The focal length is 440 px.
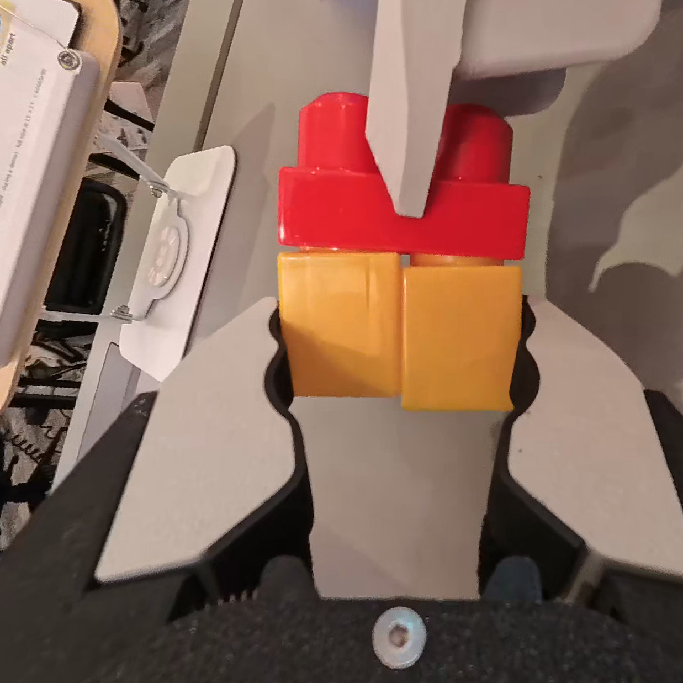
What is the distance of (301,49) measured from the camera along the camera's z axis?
1.200 ft

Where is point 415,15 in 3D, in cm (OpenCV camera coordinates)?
(1.5, -6.1, 8.0)

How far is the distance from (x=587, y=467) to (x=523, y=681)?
3.5 centimetres

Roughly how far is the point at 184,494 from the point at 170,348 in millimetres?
383

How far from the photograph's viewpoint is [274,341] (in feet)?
0.348

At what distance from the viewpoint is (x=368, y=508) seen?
0.748 ft

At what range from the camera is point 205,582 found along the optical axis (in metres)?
0.066

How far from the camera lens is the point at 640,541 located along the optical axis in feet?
0.188

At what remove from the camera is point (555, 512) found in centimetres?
6.3

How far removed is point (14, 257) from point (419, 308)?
0.983 feet

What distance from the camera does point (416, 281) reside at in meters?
0.111

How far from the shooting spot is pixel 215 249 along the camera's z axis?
1.365 feet

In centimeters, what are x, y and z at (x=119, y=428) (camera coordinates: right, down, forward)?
(-3.8, 1.6, 8.8)

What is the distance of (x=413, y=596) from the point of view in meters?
0.199

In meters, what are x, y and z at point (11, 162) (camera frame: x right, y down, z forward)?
(-0.207, -0.116, 0.320)
